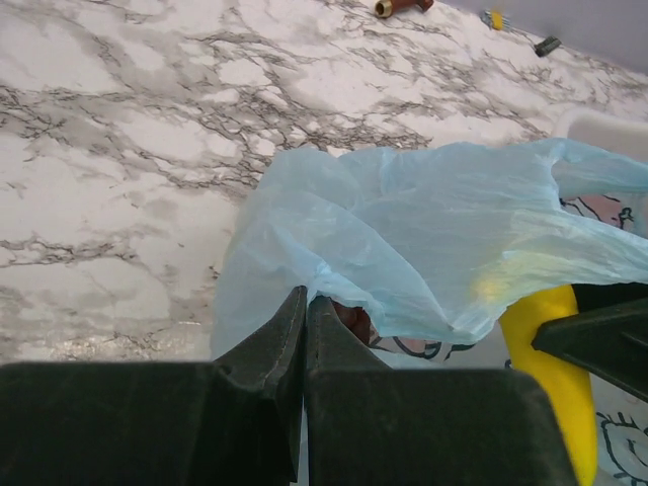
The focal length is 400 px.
1. Checking: how far is the surface at (582, 256) from my camera right now? (in meters)
Depth: 0.168 m.
2. Along the viewing direction, how far away is the surface at (163, 27)? (in meters)
About 0.430 m from the camera.
3. Depth to the surface at (361, 20), please. (in meters)
I'd say 0.552 m.
4. How long would a straight line from the surface at (163, 27) to the surface at (441, 143) be? (in meters)
Approximately 0.357 m.
